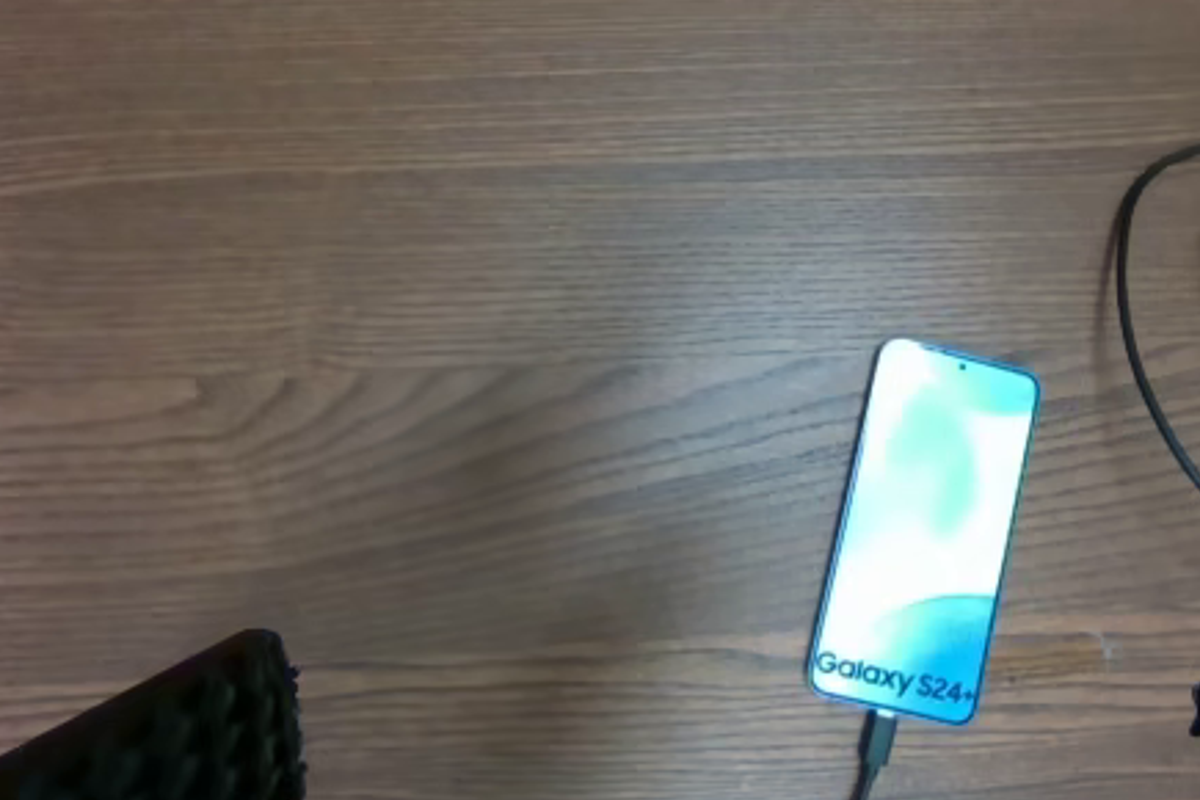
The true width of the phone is 2.9 in.
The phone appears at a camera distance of 15.3 in.
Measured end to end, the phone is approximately 6.2 in.
